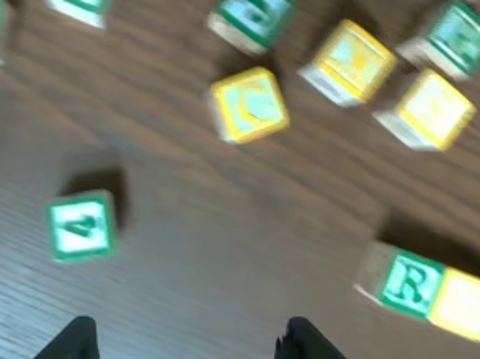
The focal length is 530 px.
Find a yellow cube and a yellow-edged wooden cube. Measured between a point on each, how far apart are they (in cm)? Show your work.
Yellow cube: pixel (248, 110), depth ≈ 26.7 cm
Yellow-edged wooden cube: pixel (346, 72), depth ≈ 27.0 cm
Difference in the image plane ≈ 5.4 cm
Depth difference = 27.0 − 26.7 = 0.3 cm
Straight-line distance = √(difference in the image plane² + depth difference²) = √(5.4² + 0.3²) = 5.4 cm
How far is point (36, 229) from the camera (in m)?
0.290
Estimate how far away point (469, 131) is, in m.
0.306
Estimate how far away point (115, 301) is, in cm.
29.4
